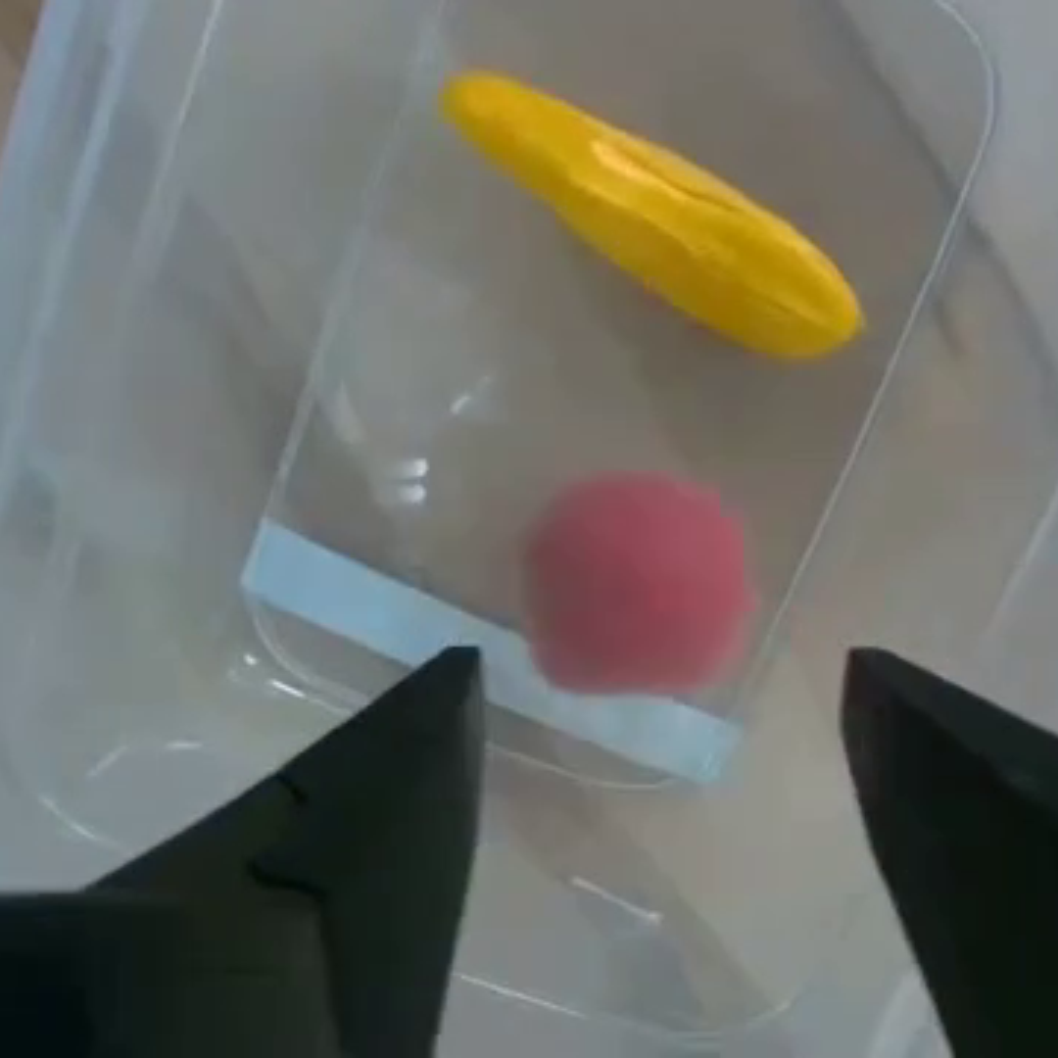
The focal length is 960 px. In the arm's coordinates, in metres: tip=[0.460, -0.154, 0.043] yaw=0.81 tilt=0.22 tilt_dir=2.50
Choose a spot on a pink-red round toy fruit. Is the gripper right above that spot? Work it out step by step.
Pink-red round toy fruit: pixel (639, 592)
Spot straight below the gripper: (671, 600)
Gap right in the image ≈ -0.004 m
Gap up in the image ≈ 0.002 m
Image right, in the arm's axes = (cos(yaw), sin(yaw)) = (cos(0.81), sin(0.81)) = (0.689, 0.724)
Image up, in the arm's axes = (-sin(yaw), cos(yaw)) = (-0.724, 0.689)
Move = gap right × image right + gap up × image up = -0.004 × (0.689, 0.724) + 0.002 × (-0.724, 0.689) = (-0.004, -0.002) m
Goal = tip + move = (0.460, -0.154) + (-0.004, -0.002) = (0.456, -0.156) m
Distance to move = √((-0.004)² + (-0.002)²) = 0.004 m
Lined up (within 0.02 m)? 0.004 < 0.02, so yes
